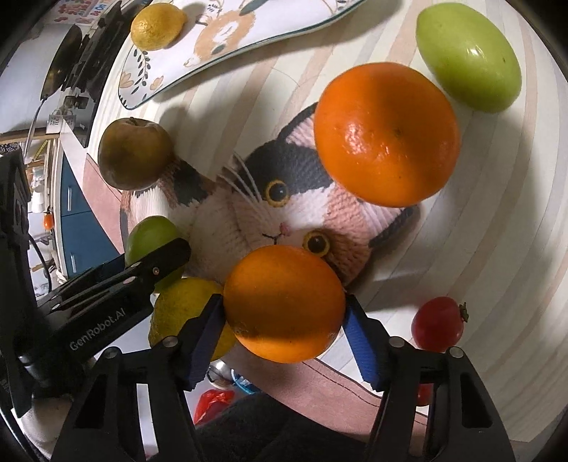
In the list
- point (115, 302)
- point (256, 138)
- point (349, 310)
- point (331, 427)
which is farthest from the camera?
point (331, 427)

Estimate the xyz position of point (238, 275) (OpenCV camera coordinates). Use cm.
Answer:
(-2.1, 1.6, 10.4)

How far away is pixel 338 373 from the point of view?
0.14 m

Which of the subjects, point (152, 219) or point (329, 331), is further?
point (152, 219)

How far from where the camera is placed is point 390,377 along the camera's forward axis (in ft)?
0.19

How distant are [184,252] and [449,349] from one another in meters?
0.17

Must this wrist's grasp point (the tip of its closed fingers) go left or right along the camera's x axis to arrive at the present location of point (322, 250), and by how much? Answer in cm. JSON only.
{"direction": "right", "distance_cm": 2.3}

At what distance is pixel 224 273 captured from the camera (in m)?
0.16

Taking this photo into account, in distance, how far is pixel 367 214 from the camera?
0.11m

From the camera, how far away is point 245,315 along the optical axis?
0.10 metres

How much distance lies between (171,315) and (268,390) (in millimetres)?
123

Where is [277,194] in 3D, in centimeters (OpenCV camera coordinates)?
(-0.3, -2.8, 13.2)

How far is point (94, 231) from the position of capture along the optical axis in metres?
0.94

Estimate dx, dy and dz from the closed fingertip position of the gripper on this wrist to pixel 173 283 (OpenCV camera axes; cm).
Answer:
(-7.9, -0.7, 1.2)

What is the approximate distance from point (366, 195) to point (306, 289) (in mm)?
47

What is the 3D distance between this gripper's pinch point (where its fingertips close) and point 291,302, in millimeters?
39

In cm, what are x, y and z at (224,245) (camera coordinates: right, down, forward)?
(-4.2, 0.2, 15.7)

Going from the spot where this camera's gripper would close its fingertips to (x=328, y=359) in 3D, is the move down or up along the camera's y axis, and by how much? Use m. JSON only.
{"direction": "down", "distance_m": 0.049}

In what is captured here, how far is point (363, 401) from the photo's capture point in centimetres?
13.4

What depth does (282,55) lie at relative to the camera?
109 mm

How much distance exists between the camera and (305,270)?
0.10 m

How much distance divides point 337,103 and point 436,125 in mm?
37

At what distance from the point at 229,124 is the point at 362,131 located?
107 millimetres

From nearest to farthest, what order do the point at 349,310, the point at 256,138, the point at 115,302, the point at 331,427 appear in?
the point at 115,302, the point at 349,310, the point at 256,138, the point at 331,427

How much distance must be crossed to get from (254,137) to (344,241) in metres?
0.09

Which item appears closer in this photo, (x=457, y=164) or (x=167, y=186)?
(x=457, y=164)

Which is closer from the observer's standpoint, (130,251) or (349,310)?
(349,310)
